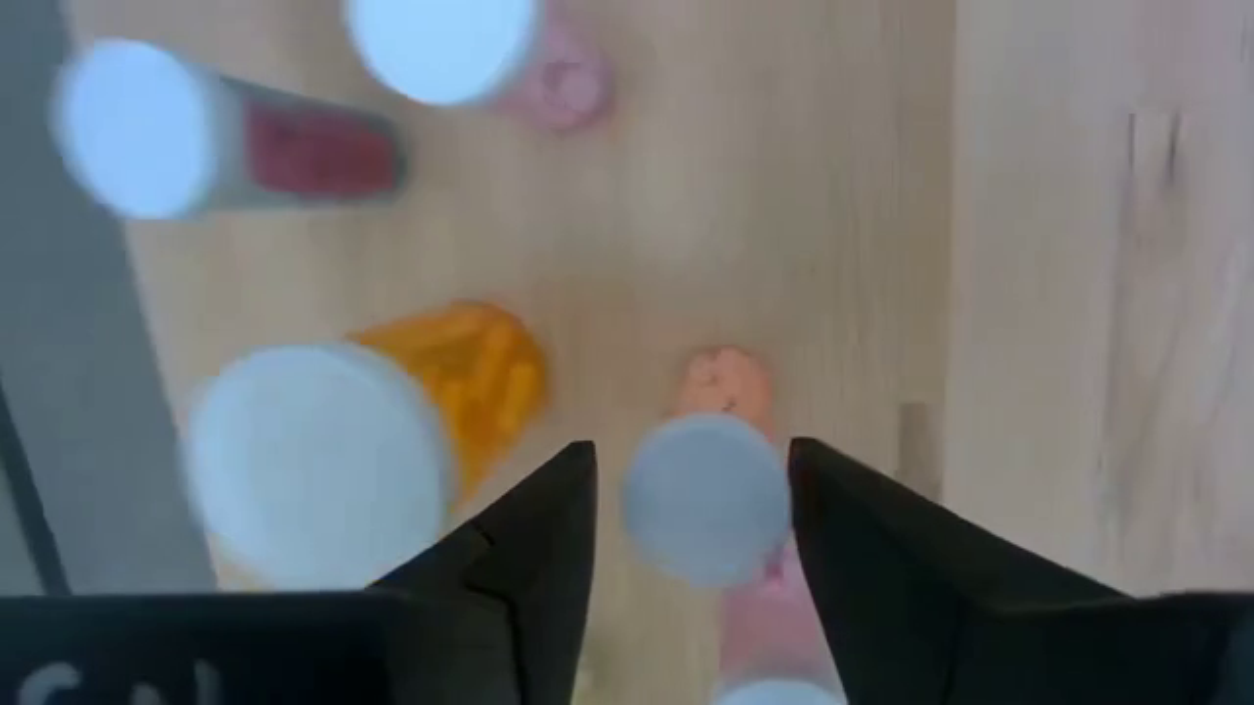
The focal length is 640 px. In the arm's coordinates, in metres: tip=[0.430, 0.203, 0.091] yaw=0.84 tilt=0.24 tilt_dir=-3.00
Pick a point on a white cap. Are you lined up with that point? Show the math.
White cap: pixel (320, 459)
Going straight down, the gripper lands at: (691, 469)
Offset right in the image ≈ -0.055 m
Offset up in the image ≈ 0.007 m
Image right, in the arm's axes = (cos(yaw), sin(yaw)) = (cos(0.84), sin(0.84)) = (0.667, 0.745)
Image up, in the arm's axes = (-sin(yaw), cos(yaw)) = (-0.745, 0.667)
Move = offset right · image right + offset up · image up = -0.055 · (0.667, 0.745) + 0.007 · (-0.745, 0.667) = (-0.042, -0.036) m
Goal = tip + move = (0.430, 0.203) + (-0.042, -0.036) = (0.388, 0.167) m
Distance to move = √((-0.042)² + (-0.036)²) = 0.055 m
Lined up (within 0.02 m)? 0.055 ≥ 0.02, so no
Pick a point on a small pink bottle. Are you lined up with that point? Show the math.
Small pink bottle: pixel (498, 55)
Going straight down, the gripper lands at: (691, 469)
Offset right in the image ≈ -0.025 m
Offset up in the image ≈ 0.064 m
Image right, in the arm's axes = (cos(yaw), sin(yaw)) = (cos(0.84), sin(0.84)) = (0.667, 0.745)
Image up, in the arm's axes = (-sin(yaw), cos(yaw)) = (-0.745, 0.667)
Move = offset right · image right + offset up · image up = -0.025 · (0.667, 0.745) + 0.064 · (-0.745, 0.667) = (-0.064, 0.024) m
Goal = tip + move = (0.430, 0.203) + (-0.064, 0.024) = (0.366, 0.227) m
Distance to move = √((-0.064)² + 0.024²) = 0.068 m
Lined up (within 0.02 m)? 0.068 ≥ 0.02, so no
